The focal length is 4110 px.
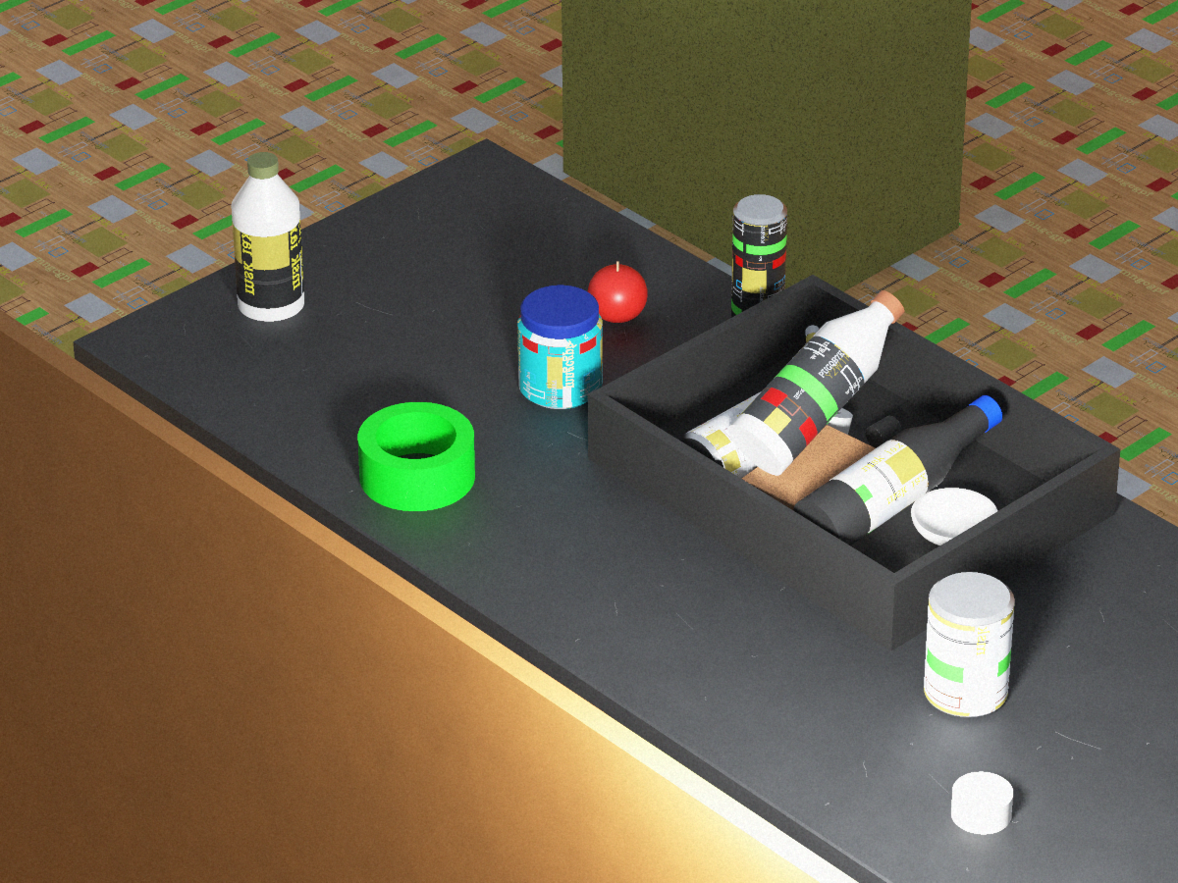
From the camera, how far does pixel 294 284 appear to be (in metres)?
4.090

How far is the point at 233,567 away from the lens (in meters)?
3.461

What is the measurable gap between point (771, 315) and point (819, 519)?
336 mm

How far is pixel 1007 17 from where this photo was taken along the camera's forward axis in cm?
645.2

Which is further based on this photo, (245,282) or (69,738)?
(245,282)

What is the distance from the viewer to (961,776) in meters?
3.529

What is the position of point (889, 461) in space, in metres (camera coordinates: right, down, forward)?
(0.275, 0.018, 3.749)

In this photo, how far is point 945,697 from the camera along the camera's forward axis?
3.582 metres

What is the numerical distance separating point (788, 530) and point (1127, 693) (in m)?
0.339

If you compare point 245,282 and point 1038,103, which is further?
point 1038,103

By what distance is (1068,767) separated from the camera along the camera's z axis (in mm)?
3538

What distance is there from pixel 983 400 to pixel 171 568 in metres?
0.796

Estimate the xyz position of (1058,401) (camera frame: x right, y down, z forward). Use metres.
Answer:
(0.641, -0.054, 5.602)

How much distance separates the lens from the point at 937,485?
12.684 ft

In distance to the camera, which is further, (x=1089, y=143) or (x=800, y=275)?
(x=1089, y=143)

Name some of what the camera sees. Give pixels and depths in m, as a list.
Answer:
- bowl (949, 513): 3.821 m

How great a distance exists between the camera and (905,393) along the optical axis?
3.976 m

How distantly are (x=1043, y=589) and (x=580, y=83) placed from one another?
2.350 m
